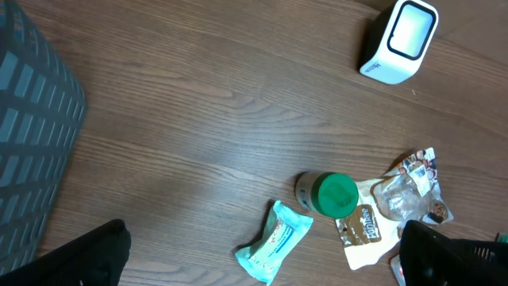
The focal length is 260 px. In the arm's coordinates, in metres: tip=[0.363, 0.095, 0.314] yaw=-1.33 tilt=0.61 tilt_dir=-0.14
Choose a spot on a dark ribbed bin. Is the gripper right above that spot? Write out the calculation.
Dark ribbed bin: pixel (43, 106)
Where the gripper would land: (202, 185)
Offset right in the picture ~ -0.164 m
Offset up in the picture ~ 0.083 m
Picture right, in the arm's axes = (cos(yaw), sin(yaw)) = (cos(-1.33), sin(-1.33)) = (0.238, -0.971)
Picture up, in the arm's axes = (-sin(yaw), cos(yaw)) = (0.971, 0.238)
Move = offset right * picture right + offset up * picture up = -0.164 * (0.238, -0.971) + 0.083 * (0.971, 0.238) = (0.042, 0.179) m
New position = tip + move = (0.363, 0.095) + (0.042, 0.179) = (0.405, 0.274) m
Distance to move = sqrt(0.042**2 + 0.179**2) = 0.184 m
Lined up (within 0.02 m)? 0.184 >= 0.02, so no
